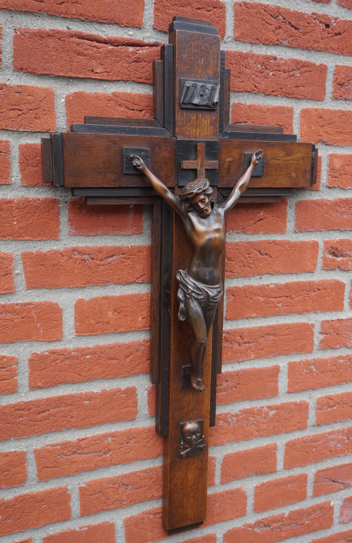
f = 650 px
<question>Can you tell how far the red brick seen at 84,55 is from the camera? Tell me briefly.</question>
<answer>Approximately 762 mm.</answer>
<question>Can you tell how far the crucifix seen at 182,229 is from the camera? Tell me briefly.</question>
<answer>Approximately 794 mm.</answer>
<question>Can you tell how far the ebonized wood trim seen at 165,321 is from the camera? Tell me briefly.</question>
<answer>Approximately 818 mm.</answer>
